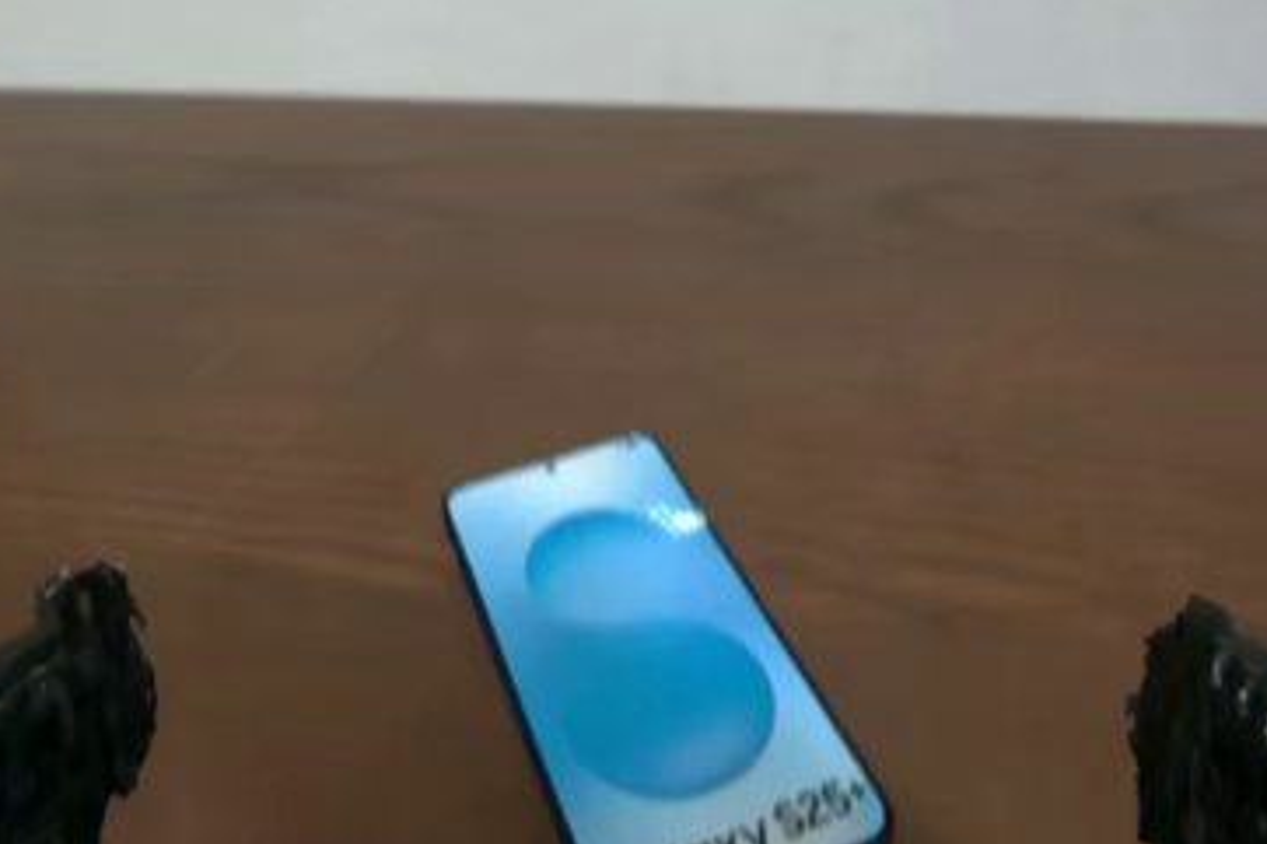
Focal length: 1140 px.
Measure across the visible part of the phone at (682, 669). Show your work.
Real size ≈ 7.3 cm
Edge pixels: (525, 728), (778, 634)
Size in the image = √((778 − 525)² + (728 − 634)²) = 270 px
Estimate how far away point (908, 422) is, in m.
0.400
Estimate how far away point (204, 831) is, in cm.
27.6
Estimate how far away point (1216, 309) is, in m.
0.455
